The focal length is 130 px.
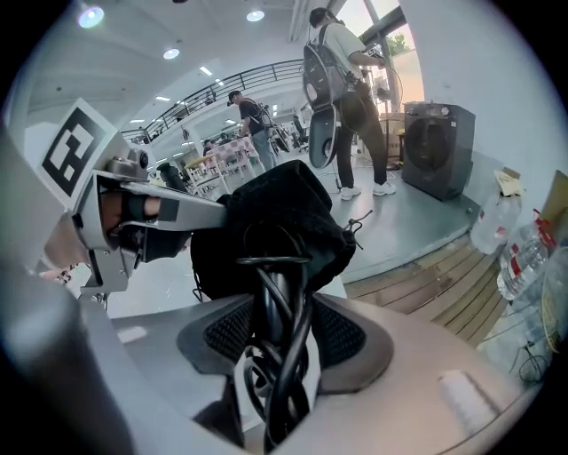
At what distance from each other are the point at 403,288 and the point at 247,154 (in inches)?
79.59

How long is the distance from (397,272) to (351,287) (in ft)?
0.99

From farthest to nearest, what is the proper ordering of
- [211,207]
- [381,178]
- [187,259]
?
[381,178], [187,259], [211,207]

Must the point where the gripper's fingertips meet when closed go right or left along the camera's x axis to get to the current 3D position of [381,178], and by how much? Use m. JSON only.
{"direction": "right", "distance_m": 0.864}

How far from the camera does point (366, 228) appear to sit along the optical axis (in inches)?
33.96

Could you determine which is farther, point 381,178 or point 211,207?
point 381,178

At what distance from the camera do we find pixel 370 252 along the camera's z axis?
71.1 centimetres

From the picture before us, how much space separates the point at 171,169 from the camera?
0.25 metres

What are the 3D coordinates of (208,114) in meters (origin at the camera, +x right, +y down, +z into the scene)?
(-2.938, -4.347, 3.845)

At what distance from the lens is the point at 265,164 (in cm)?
209.7

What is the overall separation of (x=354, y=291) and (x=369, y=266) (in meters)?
0.16

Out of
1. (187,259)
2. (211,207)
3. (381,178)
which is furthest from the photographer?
(381,178)

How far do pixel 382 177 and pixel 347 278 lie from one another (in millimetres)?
945

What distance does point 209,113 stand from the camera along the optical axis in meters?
3.82

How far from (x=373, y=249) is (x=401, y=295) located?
0.31 meters

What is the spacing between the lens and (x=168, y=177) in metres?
0.25

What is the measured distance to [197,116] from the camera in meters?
3.77

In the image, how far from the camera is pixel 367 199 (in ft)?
3.69

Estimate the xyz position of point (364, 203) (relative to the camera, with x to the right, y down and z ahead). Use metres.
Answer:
(0.723, -0.213, 1.094)

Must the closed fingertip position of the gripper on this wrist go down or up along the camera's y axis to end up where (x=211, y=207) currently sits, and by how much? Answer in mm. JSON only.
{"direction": "up", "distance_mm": 73}

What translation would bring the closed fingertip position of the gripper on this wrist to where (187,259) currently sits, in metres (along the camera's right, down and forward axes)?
(-0.281, 0.046, 0.236)

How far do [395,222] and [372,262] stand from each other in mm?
434

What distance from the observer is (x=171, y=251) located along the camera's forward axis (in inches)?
5.19

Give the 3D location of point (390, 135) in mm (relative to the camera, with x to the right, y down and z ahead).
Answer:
(1675, -1442, 1540)
